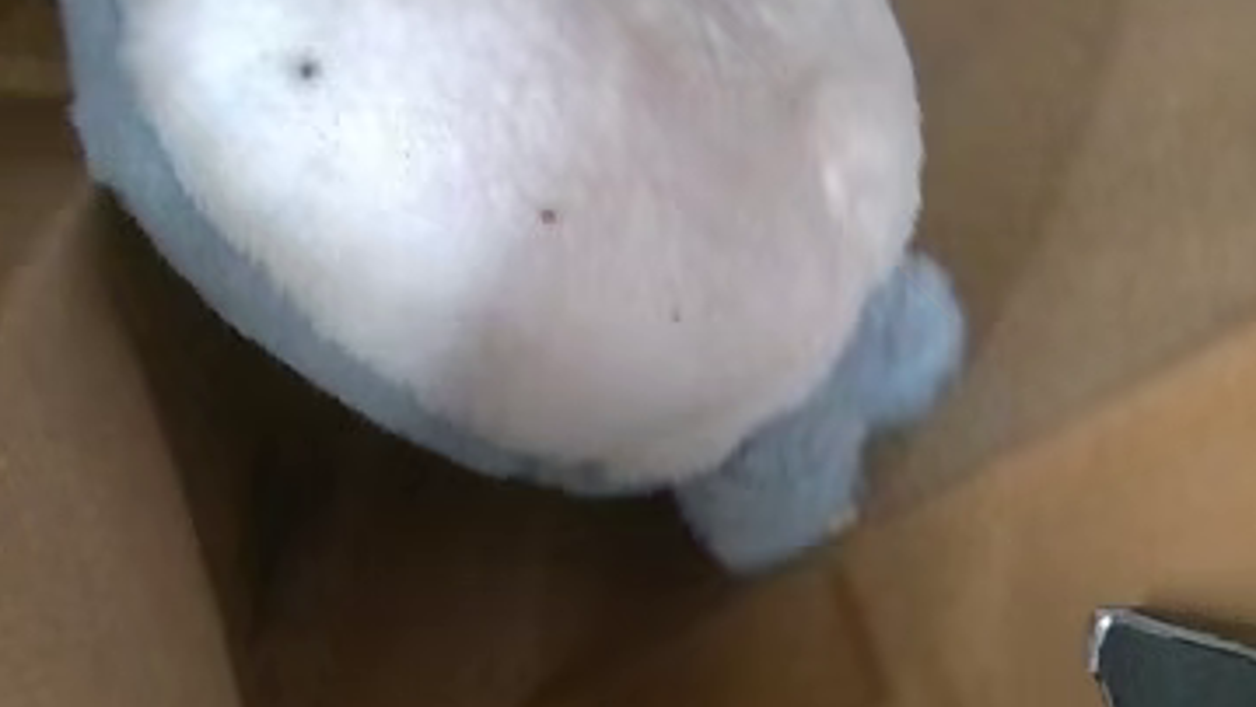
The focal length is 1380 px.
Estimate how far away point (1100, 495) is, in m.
0.11
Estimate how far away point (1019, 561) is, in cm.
11.7
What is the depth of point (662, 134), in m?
0.10
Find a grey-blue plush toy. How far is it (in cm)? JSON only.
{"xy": [491, 40], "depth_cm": 9.2}
